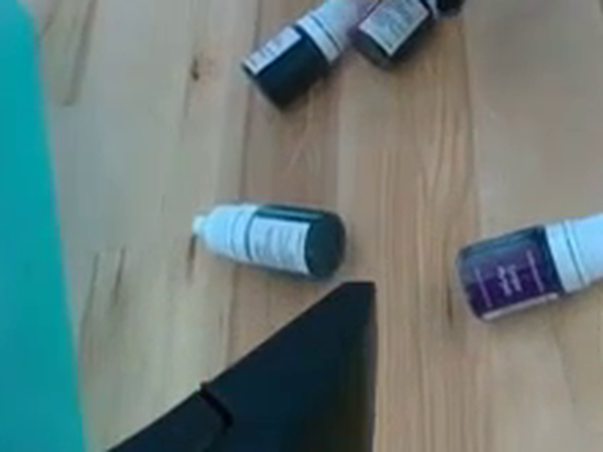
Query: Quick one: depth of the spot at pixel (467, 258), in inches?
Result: Depth: 8.7 in.
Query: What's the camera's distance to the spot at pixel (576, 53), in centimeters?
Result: Around 25.7 cm.
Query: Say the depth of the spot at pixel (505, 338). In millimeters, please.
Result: 226 mm or so.
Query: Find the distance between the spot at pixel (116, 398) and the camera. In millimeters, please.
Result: Roughly 274 mm.
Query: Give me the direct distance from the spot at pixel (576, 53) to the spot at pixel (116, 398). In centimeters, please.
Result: Around 17.1 cm.
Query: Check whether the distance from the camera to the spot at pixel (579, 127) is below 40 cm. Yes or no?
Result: Yes.
